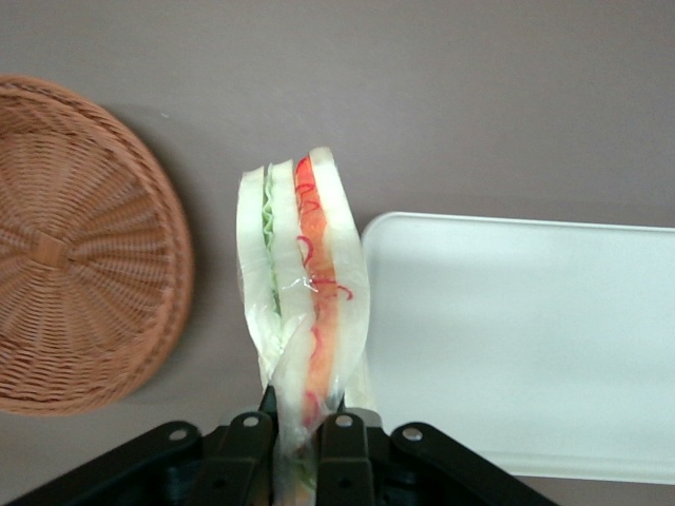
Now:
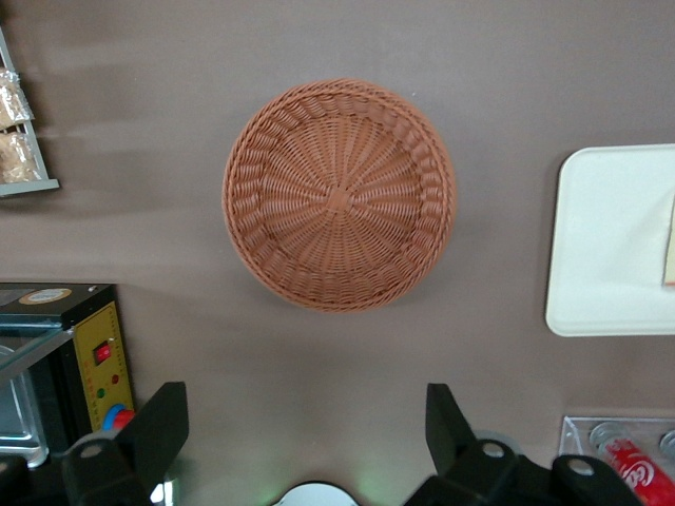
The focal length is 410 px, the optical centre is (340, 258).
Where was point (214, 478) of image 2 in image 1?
out of view
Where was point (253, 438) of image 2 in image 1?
out of view
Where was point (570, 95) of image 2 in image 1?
[375, 138]
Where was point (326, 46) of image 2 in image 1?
[40, 35]
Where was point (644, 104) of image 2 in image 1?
[472, 162]
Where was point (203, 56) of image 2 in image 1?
out of view
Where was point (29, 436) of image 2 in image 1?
out of view
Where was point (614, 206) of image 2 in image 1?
[438, 293]
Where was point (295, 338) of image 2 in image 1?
[2, 442]
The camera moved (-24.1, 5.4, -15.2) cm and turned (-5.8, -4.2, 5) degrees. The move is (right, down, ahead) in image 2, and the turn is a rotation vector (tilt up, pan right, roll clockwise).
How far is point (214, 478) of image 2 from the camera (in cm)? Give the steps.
Match in image 1: out of view, so can't triangulate
Estimated depth ~ 71.7 cm
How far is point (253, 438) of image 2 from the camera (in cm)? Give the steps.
Match in image 1: out of view, so can't triangulate
Estimated depth ~ 68.7 cm
